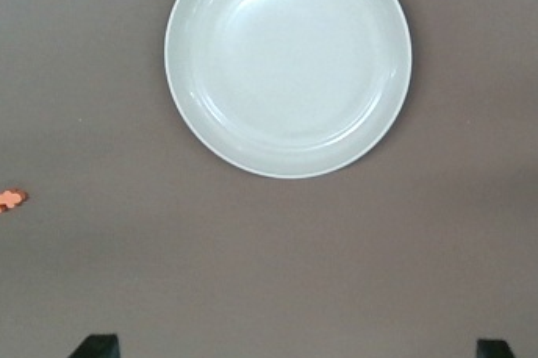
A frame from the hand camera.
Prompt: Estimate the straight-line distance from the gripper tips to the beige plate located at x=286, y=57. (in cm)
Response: 36.4

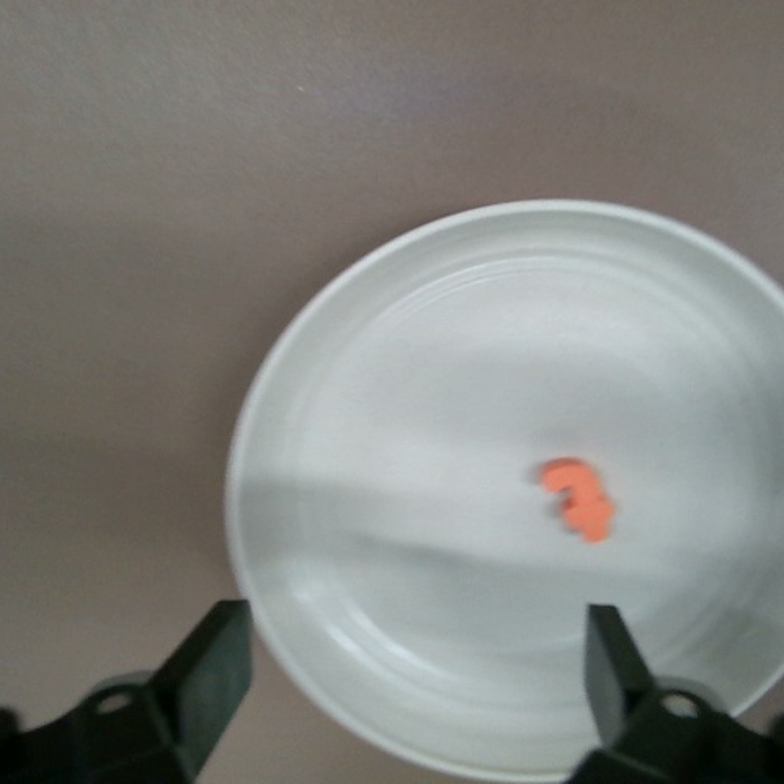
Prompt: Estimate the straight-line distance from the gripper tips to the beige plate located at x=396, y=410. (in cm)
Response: 7.2

